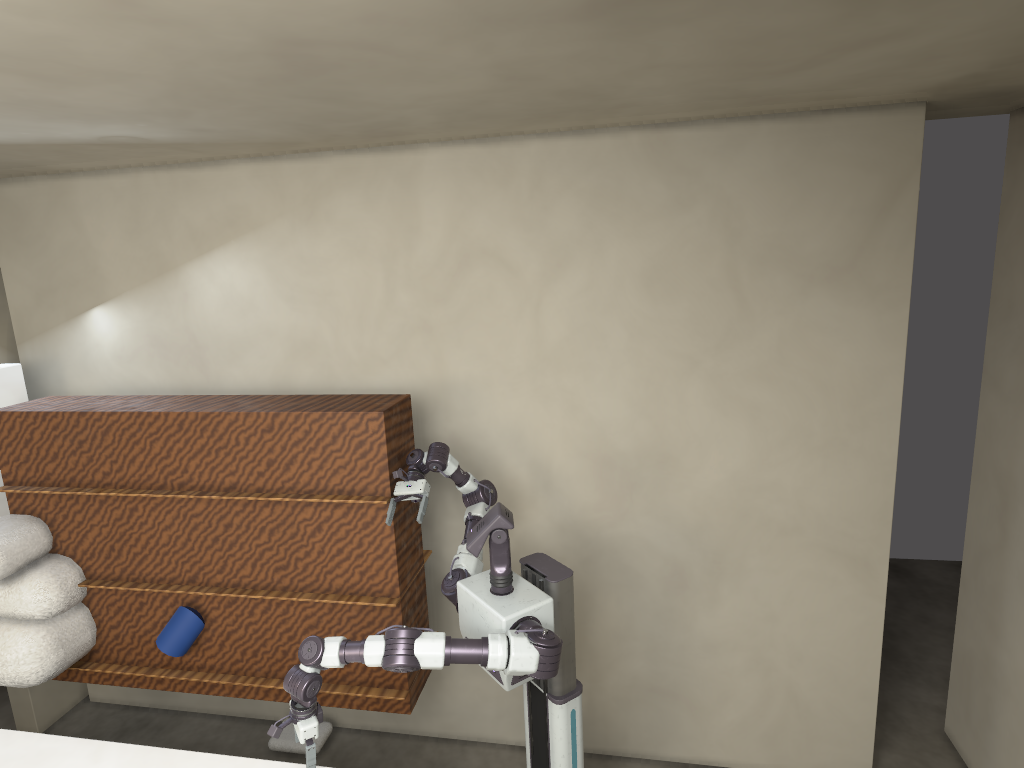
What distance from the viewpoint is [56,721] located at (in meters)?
3.183

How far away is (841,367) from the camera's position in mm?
2286

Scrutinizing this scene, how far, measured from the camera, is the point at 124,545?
231.7cm

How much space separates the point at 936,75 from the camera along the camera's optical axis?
1747 mm

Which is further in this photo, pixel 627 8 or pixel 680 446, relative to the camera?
pixel 680 446

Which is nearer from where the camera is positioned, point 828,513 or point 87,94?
point 87,94

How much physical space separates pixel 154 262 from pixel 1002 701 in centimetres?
385.8

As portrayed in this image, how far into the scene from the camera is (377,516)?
2.096 m

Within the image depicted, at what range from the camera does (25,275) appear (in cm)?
284.6

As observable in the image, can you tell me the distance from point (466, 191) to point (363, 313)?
65.2cm

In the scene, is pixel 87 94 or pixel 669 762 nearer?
pixel 87 94

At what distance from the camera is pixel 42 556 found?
7.743 ft

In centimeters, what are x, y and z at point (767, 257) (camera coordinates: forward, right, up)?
(225.5, 92.1, 45.6)

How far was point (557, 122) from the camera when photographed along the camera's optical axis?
2137 mm

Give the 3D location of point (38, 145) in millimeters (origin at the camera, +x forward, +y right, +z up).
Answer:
(2114, -1599, 806)

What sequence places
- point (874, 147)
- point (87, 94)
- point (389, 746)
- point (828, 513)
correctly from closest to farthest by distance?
point (87, 94) → point (874, 147) → point (828, 513) → point (389, 746)

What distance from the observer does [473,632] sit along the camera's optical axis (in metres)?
1.804

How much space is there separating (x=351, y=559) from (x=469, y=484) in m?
0.479

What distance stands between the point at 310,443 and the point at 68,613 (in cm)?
122.2

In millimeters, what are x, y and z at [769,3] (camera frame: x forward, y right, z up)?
(1165, 480, 709)

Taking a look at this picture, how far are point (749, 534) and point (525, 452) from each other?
944 mm

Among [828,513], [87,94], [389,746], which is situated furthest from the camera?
[389,746]

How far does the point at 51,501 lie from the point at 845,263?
3.028 metres
